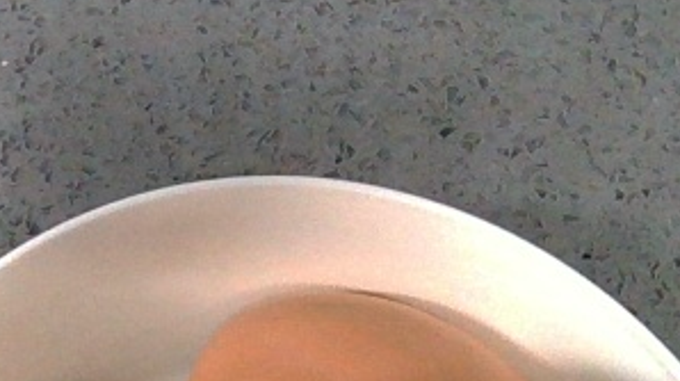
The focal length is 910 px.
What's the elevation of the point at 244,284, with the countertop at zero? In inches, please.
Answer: Its height is 1.5 inches.
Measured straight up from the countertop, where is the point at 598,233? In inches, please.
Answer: It's 0.0 inches up.
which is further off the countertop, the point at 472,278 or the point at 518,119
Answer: It's the point at 472,278.
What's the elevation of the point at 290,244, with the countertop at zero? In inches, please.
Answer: Its height is 1.7 inches.
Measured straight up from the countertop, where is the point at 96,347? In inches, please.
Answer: Its height is 1.3 inches.
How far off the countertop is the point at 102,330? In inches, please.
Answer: Its height is 1.4 inches.
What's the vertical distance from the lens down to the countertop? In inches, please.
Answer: The camera is at 6.0 inches.
